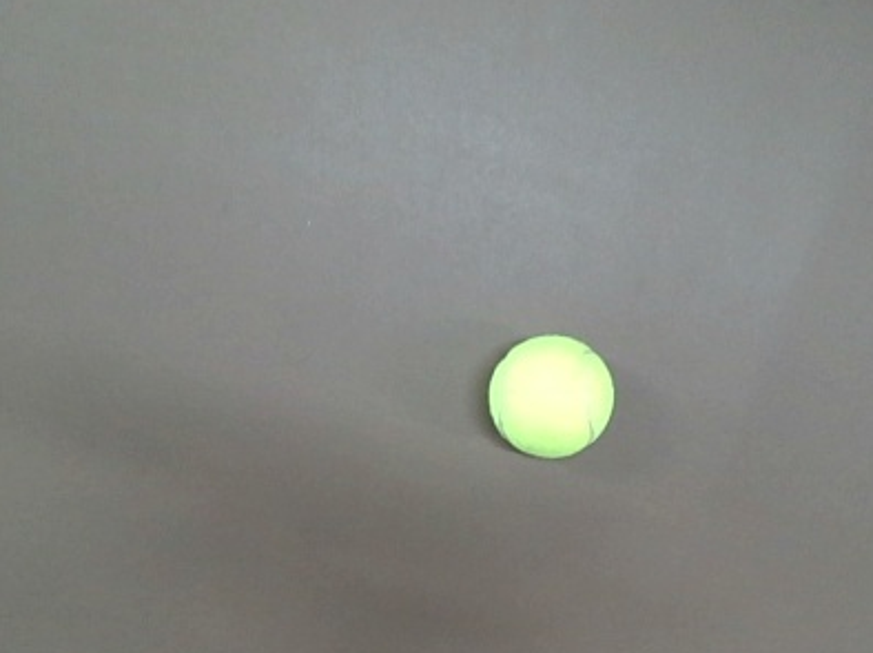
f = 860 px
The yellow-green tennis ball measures 64 mm across.
